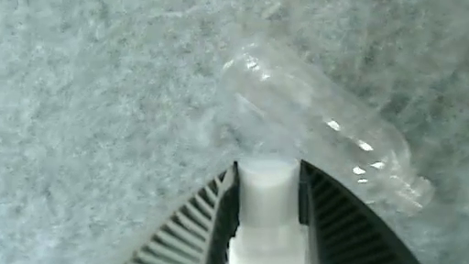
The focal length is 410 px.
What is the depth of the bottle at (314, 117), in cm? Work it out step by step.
True span ≈ 12.6 cm
Edges: (231, 56), (429, 201)
Span in pixels = √((429 - 231)² + (201 - 56)²) = 245 px
Depth = focal length · true span / span in pixels = 410 · 12.6 / 245 = 21.1 cm
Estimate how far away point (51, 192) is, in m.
0.234
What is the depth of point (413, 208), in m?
0.207
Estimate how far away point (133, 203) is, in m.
0.227
